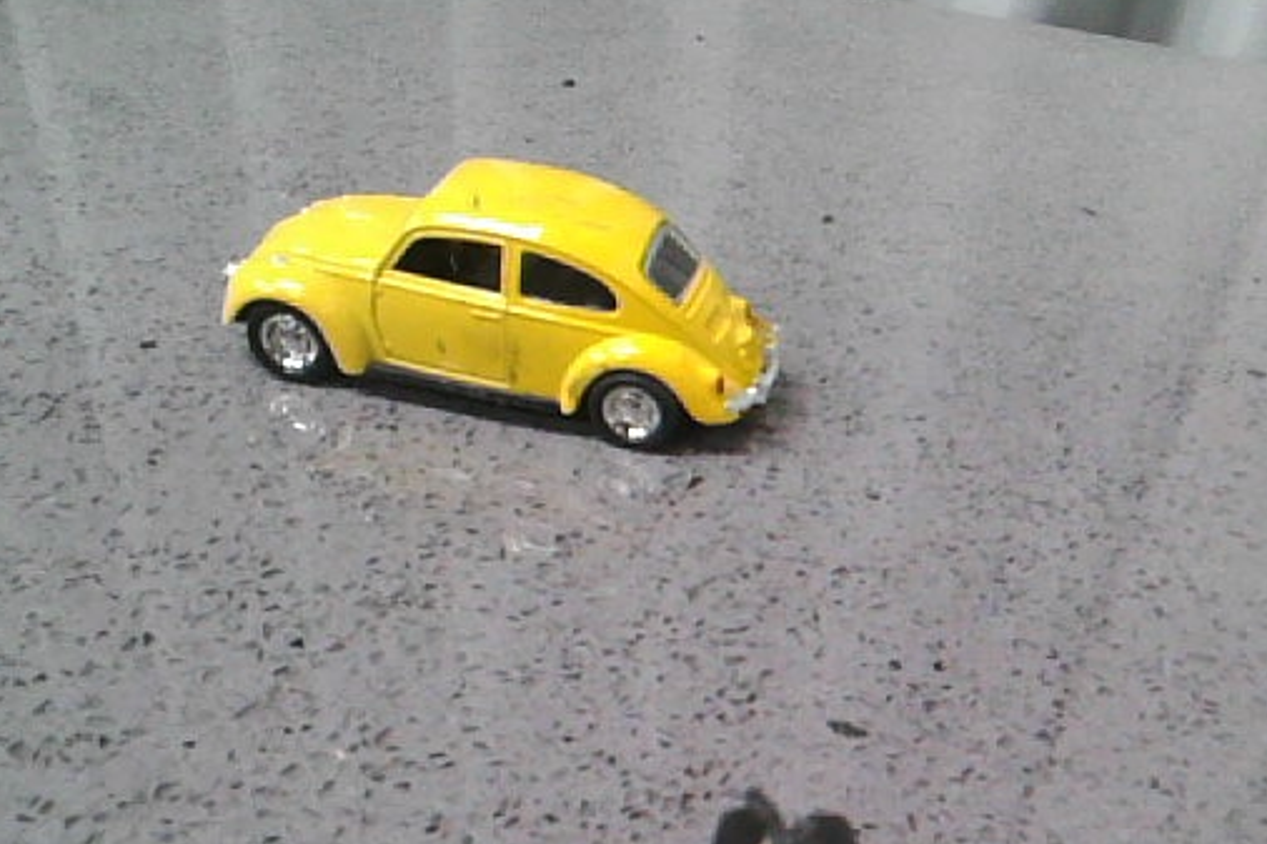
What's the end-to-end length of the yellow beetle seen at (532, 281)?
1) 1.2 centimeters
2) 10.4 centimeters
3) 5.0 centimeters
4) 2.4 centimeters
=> 2) 10.4 centimeters
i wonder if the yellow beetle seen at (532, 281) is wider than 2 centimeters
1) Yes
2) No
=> 1) Yes
